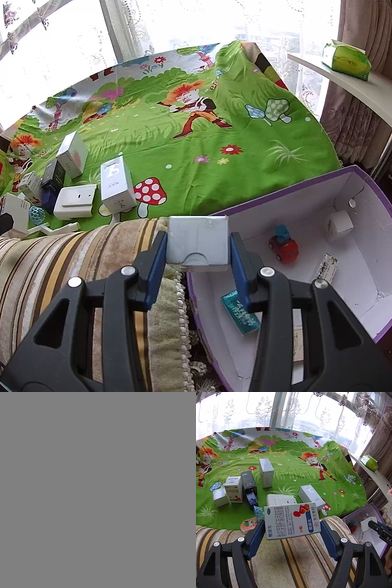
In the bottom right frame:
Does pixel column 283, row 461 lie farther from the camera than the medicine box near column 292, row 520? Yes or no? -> yes
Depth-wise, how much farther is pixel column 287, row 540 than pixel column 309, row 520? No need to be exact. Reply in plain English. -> By about 0.04 m.
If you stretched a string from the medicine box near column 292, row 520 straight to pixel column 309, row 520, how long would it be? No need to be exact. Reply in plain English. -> It's about 0.02 m.
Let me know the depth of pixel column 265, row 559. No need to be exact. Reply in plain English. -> That's 0.10 m.
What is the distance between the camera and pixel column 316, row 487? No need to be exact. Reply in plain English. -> Somewhere near 0.36 m.
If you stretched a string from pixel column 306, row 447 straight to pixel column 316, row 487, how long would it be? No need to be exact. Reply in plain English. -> Estimated: 0.35 m.
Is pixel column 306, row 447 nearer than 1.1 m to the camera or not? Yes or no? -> yes
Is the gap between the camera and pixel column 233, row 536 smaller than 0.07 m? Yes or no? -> no
